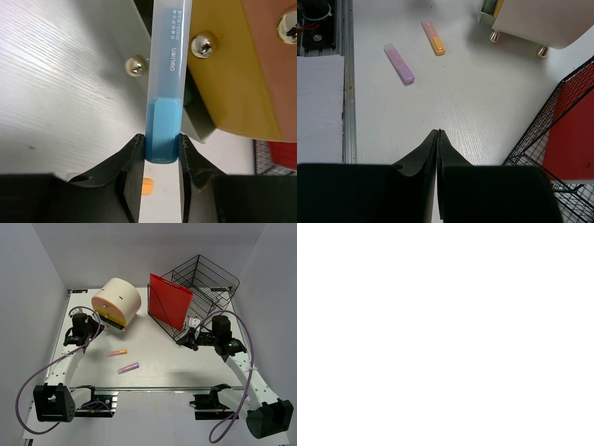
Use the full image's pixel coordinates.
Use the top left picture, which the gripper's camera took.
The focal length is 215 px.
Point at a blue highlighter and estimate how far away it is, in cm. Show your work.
Pixel: (168, 64)
Endpoints: (149, 71), (186, 73)
Size in the image = √((186 - 149)² + (73 - 71)²) = 37 px
Physical size ≈ 2.3 cm
Depth = focal length · physical size / size in the image = 215 · 2.3 / 37 = 13.4 cm
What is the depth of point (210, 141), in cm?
39.2
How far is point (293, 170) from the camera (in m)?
0.483
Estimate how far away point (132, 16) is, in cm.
19.3
